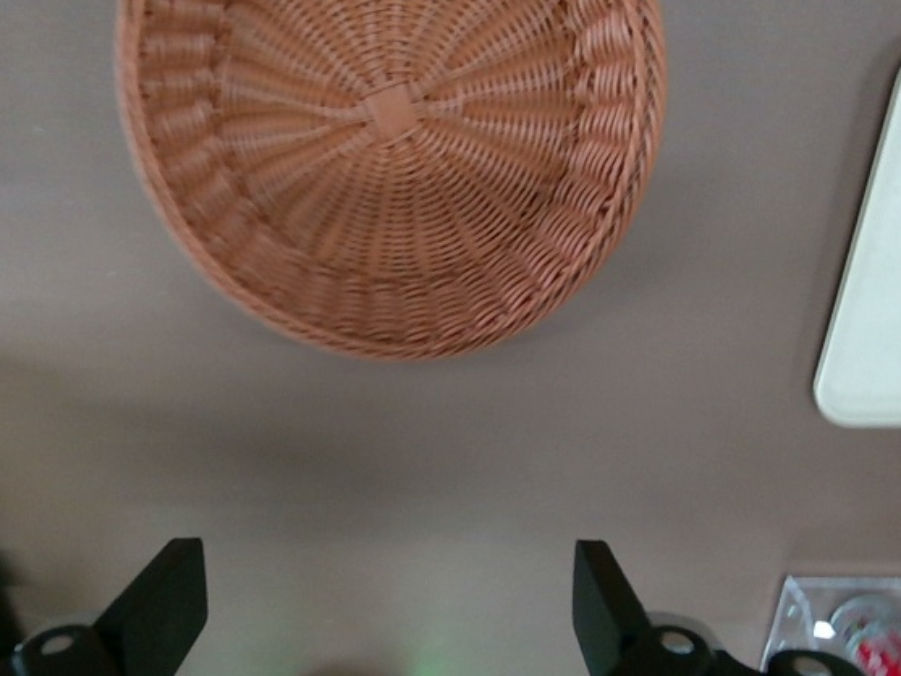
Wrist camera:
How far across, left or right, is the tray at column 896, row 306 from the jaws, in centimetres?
32.5 right
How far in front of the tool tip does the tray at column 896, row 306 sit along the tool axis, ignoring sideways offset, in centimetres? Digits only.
27.0
